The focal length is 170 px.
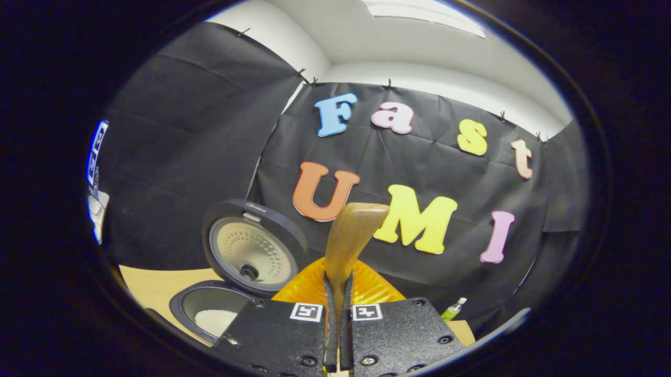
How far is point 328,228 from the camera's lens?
0.770 meters

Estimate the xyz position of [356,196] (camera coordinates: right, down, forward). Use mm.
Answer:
(100, 23, 786)

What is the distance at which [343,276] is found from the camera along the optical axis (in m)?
0.098

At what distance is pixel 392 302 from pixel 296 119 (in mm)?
1076

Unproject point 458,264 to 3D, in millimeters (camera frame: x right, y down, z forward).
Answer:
(584, 388, 556)

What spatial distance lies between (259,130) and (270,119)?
11.2 cm

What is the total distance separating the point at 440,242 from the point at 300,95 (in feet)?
4.245

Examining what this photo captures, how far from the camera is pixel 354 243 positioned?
3.61 inches

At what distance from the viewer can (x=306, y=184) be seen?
83.9cm

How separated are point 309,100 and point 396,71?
4.087 feet

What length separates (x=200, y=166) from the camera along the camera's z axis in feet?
2.005

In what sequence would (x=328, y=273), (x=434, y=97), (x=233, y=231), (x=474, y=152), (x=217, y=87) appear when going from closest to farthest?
(x=328, y=273) < (x=233, y=231) < (x=217, y=87) < (x=474, y=152) < (x=434, y=97)

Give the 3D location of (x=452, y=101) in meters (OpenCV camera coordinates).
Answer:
(0.744, -0.653, 0.707)

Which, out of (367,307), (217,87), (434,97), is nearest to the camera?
(367,307)

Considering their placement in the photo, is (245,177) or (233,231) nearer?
(233,231)

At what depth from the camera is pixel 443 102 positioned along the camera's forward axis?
72.7 centimetres

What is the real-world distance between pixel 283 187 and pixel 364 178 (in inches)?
16.51

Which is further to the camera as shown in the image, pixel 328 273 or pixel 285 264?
pixel 285 264

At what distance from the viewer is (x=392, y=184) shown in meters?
0.761

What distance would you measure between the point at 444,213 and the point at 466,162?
1.106 ft

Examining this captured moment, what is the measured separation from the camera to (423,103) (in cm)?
76.6

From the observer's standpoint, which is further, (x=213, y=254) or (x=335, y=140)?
(x=335, y=140)

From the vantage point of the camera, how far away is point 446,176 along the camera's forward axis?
68.8 centimetres
